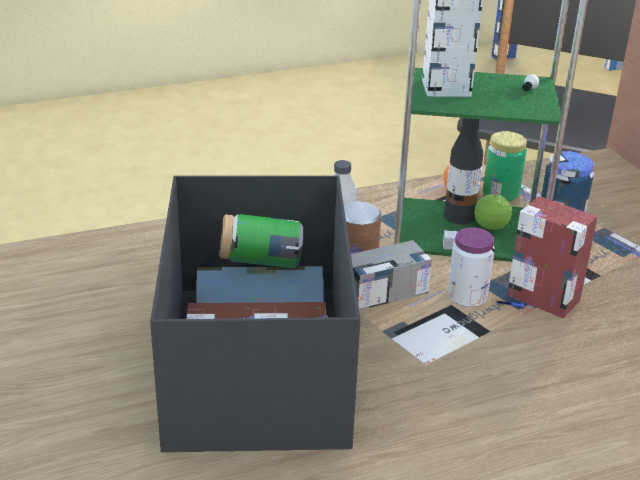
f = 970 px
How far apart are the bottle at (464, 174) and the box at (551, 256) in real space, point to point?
28 centimetres
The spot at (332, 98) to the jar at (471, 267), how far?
249 centimetres
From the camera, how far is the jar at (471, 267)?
157 centimetres
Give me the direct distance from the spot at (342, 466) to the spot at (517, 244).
51 centimetres
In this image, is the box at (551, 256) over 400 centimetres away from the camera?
nope
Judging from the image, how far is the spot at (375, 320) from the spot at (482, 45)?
322 centimetres
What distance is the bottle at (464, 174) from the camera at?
177 centimetres
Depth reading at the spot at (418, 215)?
185 centimetres
